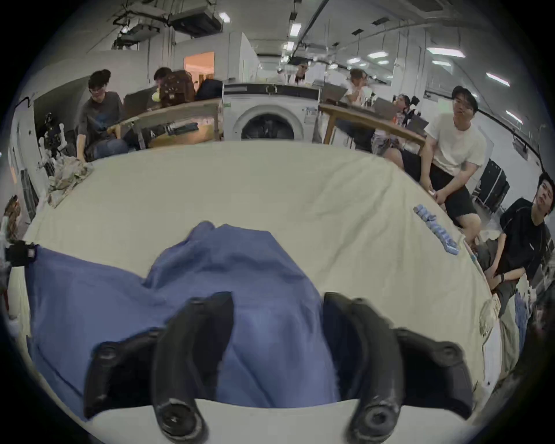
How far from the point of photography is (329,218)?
293 millimetres

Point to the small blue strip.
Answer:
[435,227]

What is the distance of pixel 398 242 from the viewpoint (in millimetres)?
266

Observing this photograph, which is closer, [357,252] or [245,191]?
[357,252]

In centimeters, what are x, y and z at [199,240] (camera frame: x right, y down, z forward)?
(-9.6, 2.2, 18.6)

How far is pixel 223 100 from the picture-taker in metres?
0.77

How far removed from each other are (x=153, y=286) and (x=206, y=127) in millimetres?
1727

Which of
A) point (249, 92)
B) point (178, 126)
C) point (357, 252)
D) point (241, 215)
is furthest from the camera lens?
point (178, 126)

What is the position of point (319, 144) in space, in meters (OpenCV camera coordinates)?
(0.185, -0.340, 0.655)

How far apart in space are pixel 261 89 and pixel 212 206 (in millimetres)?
862

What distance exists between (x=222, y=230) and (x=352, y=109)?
43.89 inches

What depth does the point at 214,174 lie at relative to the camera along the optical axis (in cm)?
39.0

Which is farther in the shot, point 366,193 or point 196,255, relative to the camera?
point 366,193

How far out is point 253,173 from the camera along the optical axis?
40.2 cm

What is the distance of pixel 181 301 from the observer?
0.466 ft

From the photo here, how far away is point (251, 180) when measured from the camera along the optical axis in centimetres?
37.2

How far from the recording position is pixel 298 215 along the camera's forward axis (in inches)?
11.56

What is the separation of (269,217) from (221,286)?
150 millimetres
